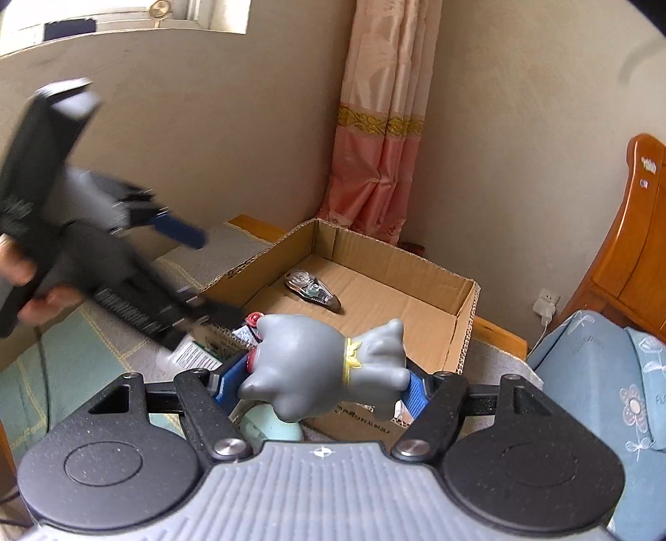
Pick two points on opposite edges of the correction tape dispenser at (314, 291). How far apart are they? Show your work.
Real size ≈ 8.8 cm
Endpoints: (287, 273), (342, 310)
Size in pixels = √((342 − 287)² + (310 − 273)²) = 66 px
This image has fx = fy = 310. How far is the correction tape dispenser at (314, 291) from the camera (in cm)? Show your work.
Depth = focal length × real size ÷ size in pixels = 310 × 8.8 ÷ 66 = 41.3 cm
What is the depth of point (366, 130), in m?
0.715
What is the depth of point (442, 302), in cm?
41.3
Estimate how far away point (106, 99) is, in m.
0.293
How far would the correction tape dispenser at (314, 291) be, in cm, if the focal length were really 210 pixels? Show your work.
Depth = focal length × real size ÷ size in pixels = 210 × 8.8 ÷ 66 = 28.0 cm
